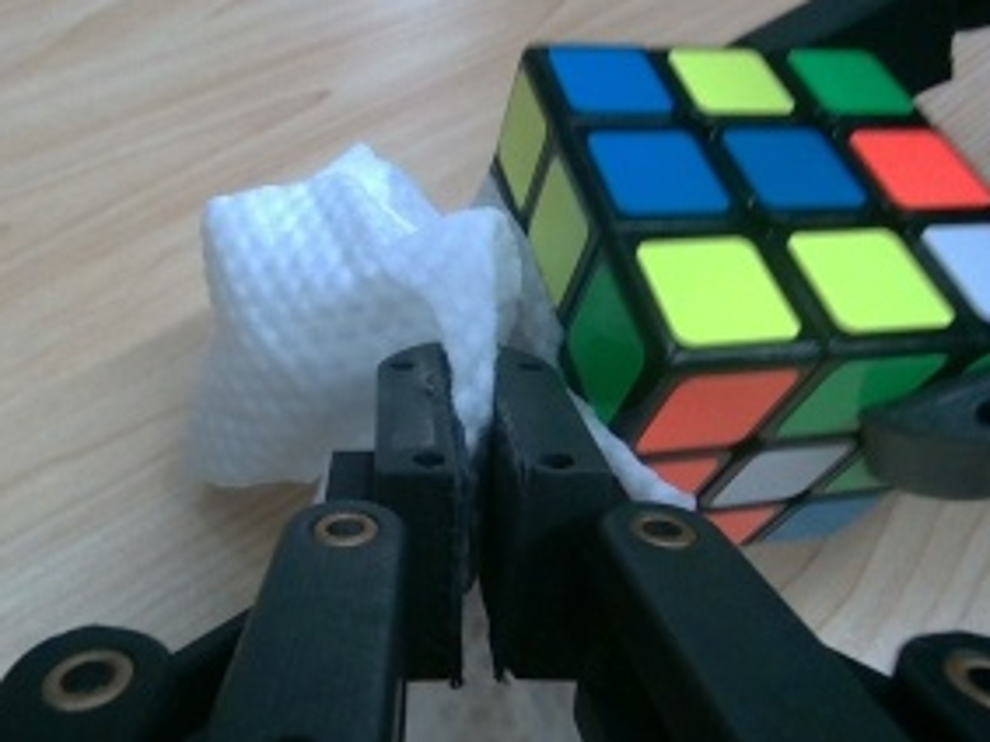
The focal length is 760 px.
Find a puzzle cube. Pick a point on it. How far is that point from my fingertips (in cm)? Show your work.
Where the fingertips would meet: pixel (457, 429), depth ≈ 11.2 cm
Puzzle cube: pixel (792, 267), depth ≈ 8.3 cm
Forward = object depth - fingertip depth = 8.3 - 11.2 = -2.9 cm
Right of the fingertips ≈ 3.4 cm
Down from the fingertips ≈ -1.9 cm
Total distance = √(forward² + right² + down²) = √((-2.9)² + 3.4² + (-1.9)²) = 4.9 cm
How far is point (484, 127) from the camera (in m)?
0.21
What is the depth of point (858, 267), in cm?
8.4
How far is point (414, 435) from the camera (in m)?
0.08
